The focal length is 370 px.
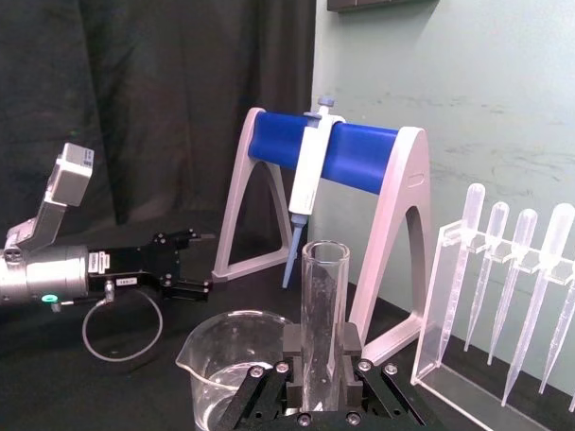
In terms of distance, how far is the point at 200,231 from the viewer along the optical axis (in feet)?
2.66

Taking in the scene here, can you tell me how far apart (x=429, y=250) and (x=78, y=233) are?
697mm

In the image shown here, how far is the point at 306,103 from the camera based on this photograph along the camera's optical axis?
3.015 feet

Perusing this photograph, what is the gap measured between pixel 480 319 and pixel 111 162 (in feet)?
2.79

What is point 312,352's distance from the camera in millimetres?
138

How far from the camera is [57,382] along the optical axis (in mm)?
406

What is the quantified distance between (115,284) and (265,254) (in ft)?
1.06

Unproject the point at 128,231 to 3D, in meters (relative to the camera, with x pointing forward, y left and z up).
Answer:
(0.801, 0.342, -0.034)

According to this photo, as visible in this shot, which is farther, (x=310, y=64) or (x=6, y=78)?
(x=310, y=64)

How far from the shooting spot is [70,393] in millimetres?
393

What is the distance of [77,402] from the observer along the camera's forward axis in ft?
1.26

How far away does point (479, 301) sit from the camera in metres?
0.35

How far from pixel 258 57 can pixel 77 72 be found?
38.1cm

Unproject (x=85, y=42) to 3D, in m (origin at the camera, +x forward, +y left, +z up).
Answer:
(0.675, 0.367, 0.316)

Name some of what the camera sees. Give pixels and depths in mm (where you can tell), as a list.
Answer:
- tube [325, 301]: 130 mm
- beaker [230, 367]

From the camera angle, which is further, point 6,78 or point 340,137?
point 6,78

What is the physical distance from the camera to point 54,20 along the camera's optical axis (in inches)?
24.99

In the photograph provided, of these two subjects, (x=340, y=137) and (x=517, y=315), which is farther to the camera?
(x=517, y=315)
